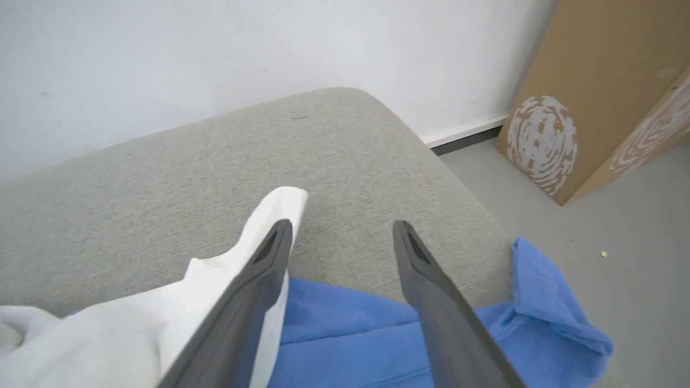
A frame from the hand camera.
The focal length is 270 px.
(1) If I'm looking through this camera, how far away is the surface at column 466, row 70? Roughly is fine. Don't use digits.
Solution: Sixty-two centimetres.
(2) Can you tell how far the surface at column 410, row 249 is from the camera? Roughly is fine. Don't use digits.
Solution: Nine centimetres.
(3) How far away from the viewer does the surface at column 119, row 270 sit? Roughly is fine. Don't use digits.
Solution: Twenty centimetres.
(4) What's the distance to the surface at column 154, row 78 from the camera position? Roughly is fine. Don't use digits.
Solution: Forty-one centimetres.
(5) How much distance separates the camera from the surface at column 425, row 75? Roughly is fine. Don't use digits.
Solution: Fifty-nine centimetres.
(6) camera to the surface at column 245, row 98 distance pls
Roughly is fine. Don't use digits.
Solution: Forty-eight centimetres.
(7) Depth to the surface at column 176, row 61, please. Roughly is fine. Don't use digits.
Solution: Forty centimetres.
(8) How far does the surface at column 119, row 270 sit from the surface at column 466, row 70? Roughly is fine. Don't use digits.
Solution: Seventy-two centimetres.
